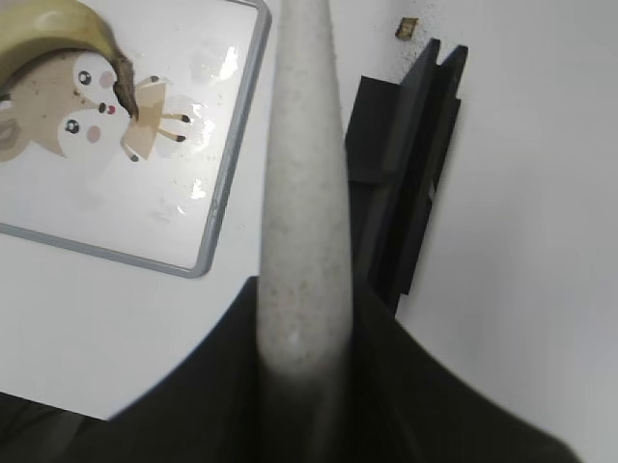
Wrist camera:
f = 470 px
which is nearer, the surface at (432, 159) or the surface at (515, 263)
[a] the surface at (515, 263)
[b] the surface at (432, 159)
b
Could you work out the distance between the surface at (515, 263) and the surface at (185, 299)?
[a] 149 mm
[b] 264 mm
b
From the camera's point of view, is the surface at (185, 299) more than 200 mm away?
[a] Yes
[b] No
a
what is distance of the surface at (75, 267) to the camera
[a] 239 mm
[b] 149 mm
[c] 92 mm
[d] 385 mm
d
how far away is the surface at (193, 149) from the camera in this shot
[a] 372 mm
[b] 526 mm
a
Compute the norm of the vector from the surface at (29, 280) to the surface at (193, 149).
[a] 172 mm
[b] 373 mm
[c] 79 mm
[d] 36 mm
a
